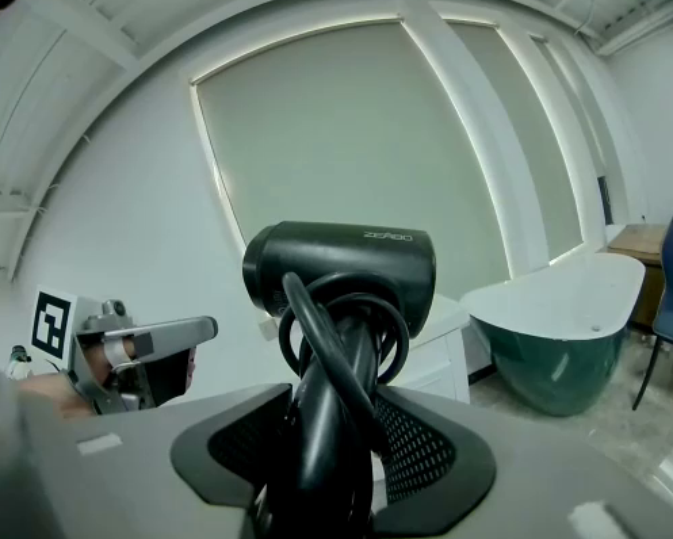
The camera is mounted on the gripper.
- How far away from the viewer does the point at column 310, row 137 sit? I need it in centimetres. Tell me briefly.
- Close to 105.9 centimeters.
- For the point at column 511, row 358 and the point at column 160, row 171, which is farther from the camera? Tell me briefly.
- Farther: the point at column 160, row 171
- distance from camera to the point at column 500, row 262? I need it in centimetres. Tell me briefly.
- Maybe 112.3 centimeters.
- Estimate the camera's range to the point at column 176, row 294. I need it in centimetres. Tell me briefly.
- That's 101.5 centimeters.
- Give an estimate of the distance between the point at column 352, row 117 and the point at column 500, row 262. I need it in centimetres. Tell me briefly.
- Around 126.4 centimeters.
